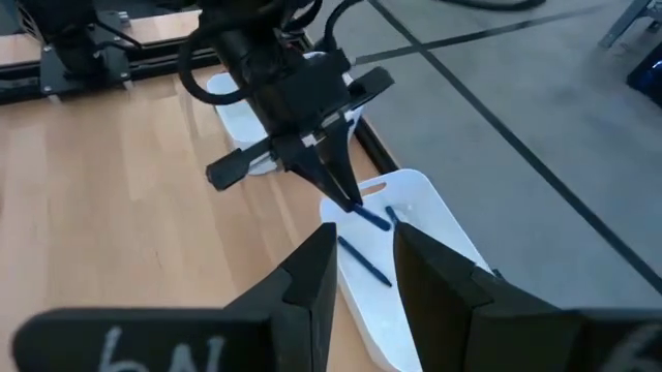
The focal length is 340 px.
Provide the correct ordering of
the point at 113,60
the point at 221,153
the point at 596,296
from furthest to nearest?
the point at 596,296 > the point at 113,60 > the point at 221,153

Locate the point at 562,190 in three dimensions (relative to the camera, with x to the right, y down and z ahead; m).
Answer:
(1.149, 0.030, 1.651)

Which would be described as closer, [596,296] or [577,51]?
[596,296]

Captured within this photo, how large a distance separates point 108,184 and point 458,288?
1.666 feet

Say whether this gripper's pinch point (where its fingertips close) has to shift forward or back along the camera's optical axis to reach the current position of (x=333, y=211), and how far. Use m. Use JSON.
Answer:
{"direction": "forward", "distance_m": 0.279}

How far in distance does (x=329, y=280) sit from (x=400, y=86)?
81.95 inches

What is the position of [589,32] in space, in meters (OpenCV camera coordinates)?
(2.057, -1.210, 2.641)

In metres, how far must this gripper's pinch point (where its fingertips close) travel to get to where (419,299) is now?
0.030

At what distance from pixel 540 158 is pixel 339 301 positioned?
1.785 meters

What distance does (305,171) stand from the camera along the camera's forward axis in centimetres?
28.5

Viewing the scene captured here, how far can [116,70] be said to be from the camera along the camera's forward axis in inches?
21.60

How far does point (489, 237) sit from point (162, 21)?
141.4 cm

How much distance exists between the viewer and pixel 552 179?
169.1 centimetres

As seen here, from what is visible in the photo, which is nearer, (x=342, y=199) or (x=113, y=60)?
(x=342, y=199)

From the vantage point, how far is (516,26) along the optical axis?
8.435ft

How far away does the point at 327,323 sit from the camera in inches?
3.45

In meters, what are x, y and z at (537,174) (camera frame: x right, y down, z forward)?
(1.055, -0.054, 1.700)

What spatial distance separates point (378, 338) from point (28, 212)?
0.456 metres

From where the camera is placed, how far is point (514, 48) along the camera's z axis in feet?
7.906

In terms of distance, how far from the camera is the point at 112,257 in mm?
396

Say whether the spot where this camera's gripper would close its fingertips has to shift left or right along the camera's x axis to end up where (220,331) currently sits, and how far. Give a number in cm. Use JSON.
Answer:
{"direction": "left", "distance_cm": 2.2}

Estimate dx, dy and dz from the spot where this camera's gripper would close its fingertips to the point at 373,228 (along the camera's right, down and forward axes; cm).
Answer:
(4.7, 4.0, 33.5)

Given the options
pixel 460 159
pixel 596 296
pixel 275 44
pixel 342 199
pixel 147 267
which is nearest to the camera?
pixel 275 44

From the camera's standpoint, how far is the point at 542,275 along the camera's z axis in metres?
1.373

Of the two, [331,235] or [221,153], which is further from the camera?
[221,153]

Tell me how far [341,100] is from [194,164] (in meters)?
0.306

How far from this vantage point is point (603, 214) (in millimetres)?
1581
